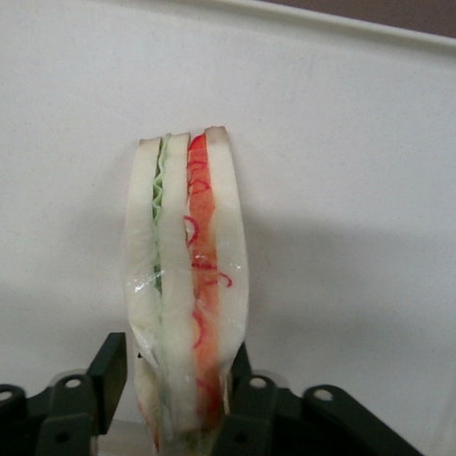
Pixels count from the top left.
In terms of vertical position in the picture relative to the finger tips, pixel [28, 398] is further down.
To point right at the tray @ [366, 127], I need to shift 0.098 meters right and 0.102 meters up.
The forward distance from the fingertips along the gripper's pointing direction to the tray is 0.048 meters.
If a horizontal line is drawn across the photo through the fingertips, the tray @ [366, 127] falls above it.
